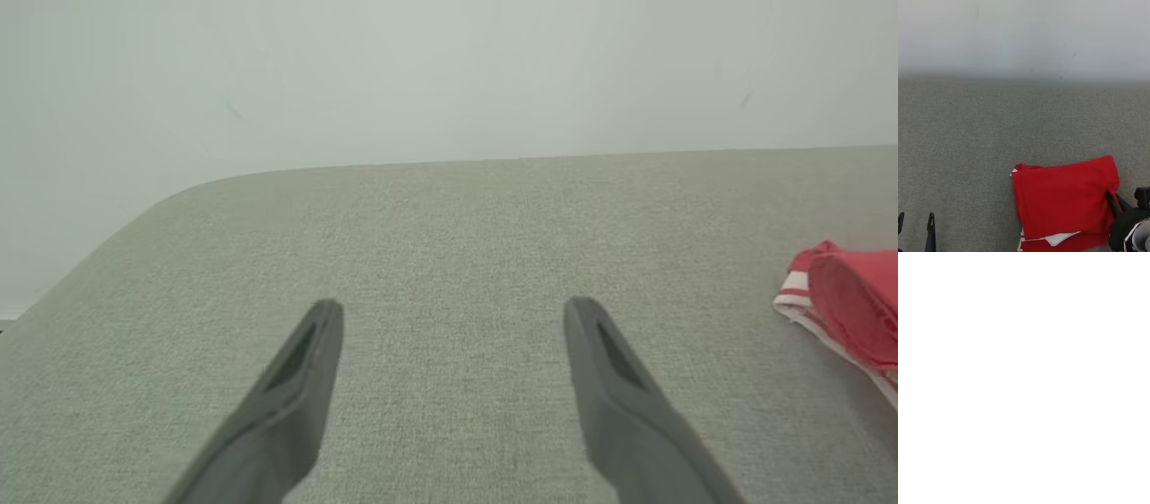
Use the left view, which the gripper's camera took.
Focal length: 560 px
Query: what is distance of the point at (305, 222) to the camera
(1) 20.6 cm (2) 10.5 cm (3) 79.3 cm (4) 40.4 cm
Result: 4
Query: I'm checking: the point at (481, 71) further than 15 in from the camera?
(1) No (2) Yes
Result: 2
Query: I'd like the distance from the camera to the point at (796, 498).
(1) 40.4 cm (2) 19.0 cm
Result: 2
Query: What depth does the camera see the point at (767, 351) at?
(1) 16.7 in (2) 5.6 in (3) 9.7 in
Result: 3
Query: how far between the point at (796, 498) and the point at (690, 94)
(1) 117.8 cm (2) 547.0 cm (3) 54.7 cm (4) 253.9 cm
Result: 3
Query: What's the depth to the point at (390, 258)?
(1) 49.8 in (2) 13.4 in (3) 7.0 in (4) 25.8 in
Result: 2
